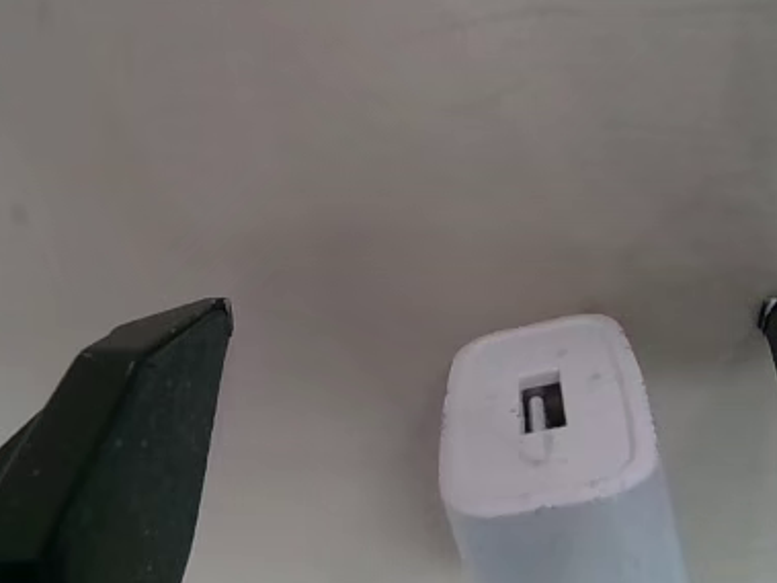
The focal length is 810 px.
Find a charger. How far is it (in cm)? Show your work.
Pixel: (554, 469)
Edges: (470, 571), (675, 528)
Span in the image = √((675 − 470)² + (571 − 528)²) = 209 px
Actual span ≈ 2.3 cm
Depth = focal length × actual span ÷ span in the image = 810 × 2.3 ÷ 209 = 8.9 cm
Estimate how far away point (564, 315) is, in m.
0.111
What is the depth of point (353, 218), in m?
0.108
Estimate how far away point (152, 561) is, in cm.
7.5
